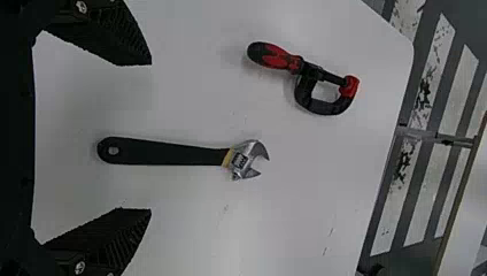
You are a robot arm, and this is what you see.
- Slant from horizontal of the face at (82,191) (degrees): 0 deg
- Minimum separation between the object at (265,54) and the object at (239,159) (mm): 76 millimetres
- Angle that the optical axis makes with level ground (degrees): 54 deg
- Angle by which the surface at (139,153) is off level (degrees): 2 deg
